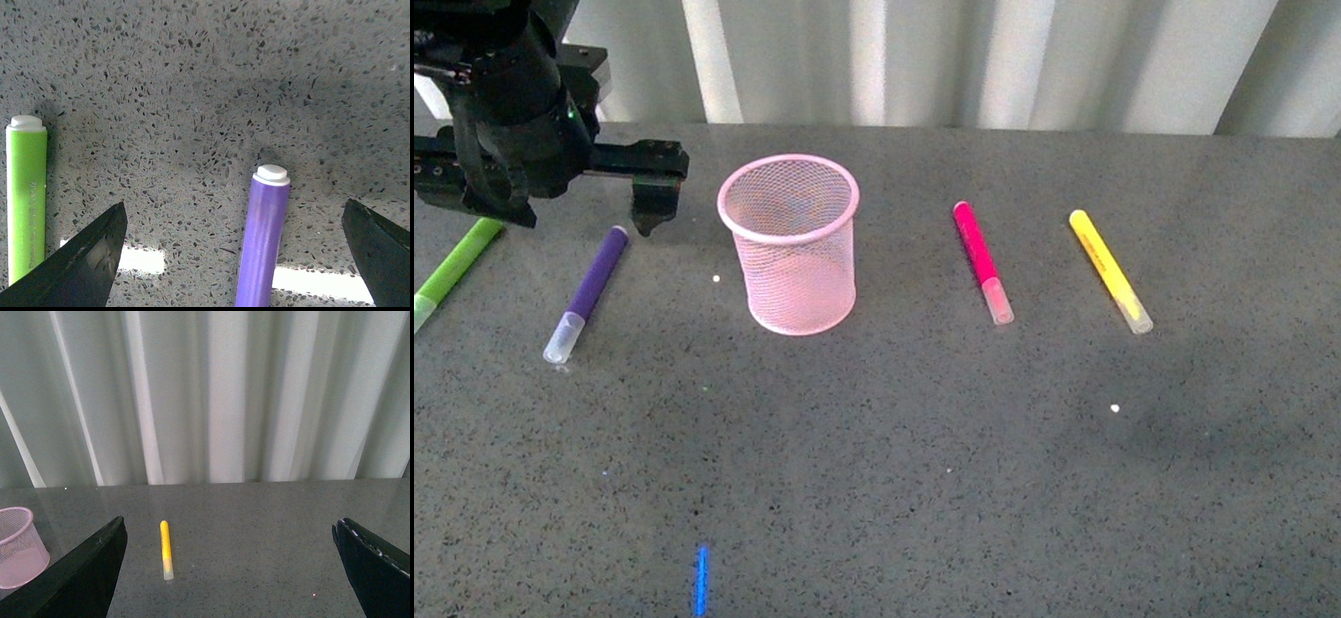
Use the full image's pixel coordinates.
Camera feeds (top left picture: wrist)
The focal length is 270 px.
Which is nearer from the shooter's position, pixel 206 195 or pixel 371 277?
pixel 371 277

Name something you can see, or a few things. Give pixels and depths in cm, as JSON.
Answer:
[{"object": "green pen", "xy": [26, 205], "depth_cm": 12.7}, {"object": "purple pen", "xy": [262, 246], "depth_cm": 11.2}]

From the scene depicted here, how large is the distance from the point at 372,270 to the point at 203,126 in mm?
80

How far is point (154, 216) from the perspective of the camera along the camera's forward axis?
12.8 cm

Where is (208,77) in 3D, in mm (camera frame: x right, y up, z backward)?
(1, 32, -114)

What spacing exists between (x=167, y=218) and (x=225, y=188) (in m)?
0.03

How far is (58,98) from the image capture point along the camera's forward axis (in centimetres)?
12.5

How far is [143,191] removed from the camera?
5.00 inches

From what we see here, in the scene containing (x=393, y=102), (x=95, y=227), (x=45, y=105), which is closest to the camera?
(x=95, y=227)

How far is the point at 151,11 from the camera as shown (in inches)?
4.47

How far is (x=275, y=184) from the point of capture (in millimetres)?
104

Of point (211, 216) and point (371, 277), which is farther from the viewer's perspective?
point (211, 216)

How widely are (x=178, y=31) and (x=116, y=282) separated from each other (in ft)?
0.41

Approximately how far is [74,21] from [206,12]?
0.191 feet

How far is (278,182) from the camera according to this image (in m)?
0.10

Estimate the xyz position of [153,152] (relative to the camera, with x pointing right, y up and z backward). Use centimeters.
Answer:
(-2.3, 0.0, -12.3)

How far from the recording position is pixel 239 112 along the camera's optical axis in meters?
0.12

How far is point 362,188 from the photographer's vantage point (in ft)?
0.37
